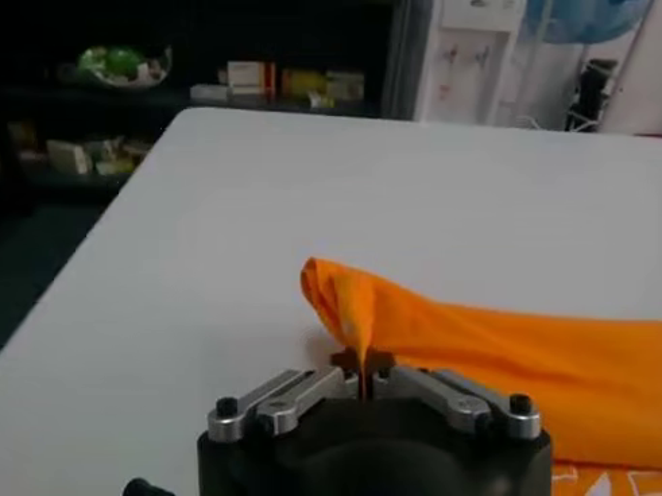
### Compute the norm of the vector from the white table near <240, 229> to the orange T-shirt near <550, 378>.
Options: 257mm | 121mm
257mm

### Find the distance between pixel <452, 147> and the camera.
Options: 549mm | 336mm
549mm

### Do you think the white table near <240, 229> or the orange T-shirt near <550, 378> is closer to the camera?
Options: the orange T-shirt | the white table
the orange T-shirt

